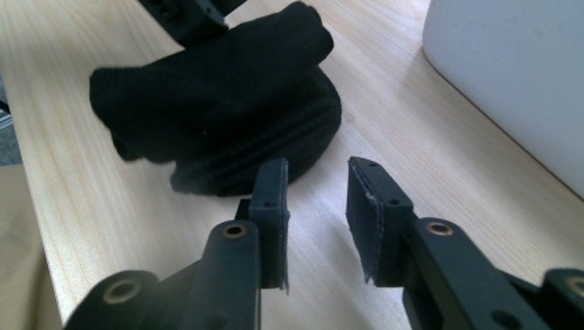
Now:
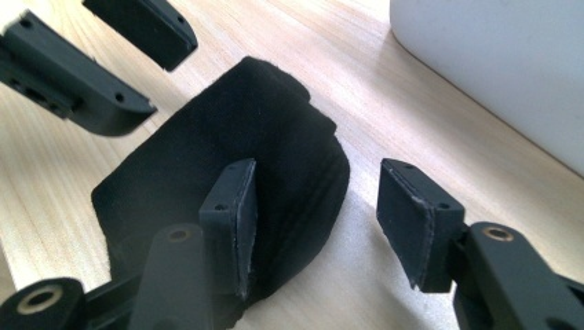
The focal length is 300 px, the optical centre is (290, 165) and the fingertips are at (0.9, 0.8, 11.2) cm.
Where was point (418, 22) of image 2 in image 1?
[450, 43]
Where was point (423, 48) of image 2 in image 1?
[452, 69]
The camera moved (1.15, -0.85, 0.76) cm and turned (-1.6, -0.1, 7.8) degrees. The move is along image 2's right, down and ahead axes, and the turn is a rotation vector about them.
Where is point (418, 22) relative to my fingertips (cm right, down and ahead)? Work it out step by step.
Match in image 1: (450, 43)
Lens distortion: small, but the parallax is too slight for a reliable depth
Depth by eye ≈ 13.6 cm
Right of the camera = (x - centre x) × depth / focal length = (418 - 290) × 13.6 / 300 = 5.8 cm
Down from the camera = (y - centre y) × depth / focal length = (22 - 165) × 13.6 / 300 = -6.5 cm
From the fingertips = (right, down, depth) - fingertips = (5.8, -6.5, 13.6) - (0.9, 0.8, 11.2) = (4.9, -7.3, 2.4) cm
Between the fingers? no
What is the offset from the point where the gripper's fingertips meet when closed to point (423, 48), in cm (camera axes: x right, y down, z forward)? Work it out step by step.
Match in image 1: (452, 69)
Lens distortion: small
Without the rotation = (452, 69) rotated by (1.6, 0.1, -7.8) degrees = (439, 38)
Shift in x = 439 - 423 = 16 px
Pixels from centre = 439 - 290 = 149 px
Depth = (focal length × move right - pixels from centre × move ahead) / shift = (300 × 1.15 - 149 × 0.76) / 16 = (345 - 113.24) / 16 = 231.76 / 16 = 14.5 cm
Right of the camera = (x - centre x) × depth / focal length = (423 - 290) × 14.5 / 300 = 6.4 cm
Down from the camera = (y - centre y) × depth / focal length = (48 - 165) × 14.5 / 300 = -5.7 cm
From the fingertips = (right, down, depth) - fingertips = (6.4, -5.7, 14.5) - (0.9, 0.8, 11.2) = (5.5, -6.5, 3.3) cm
Between the fingers? no
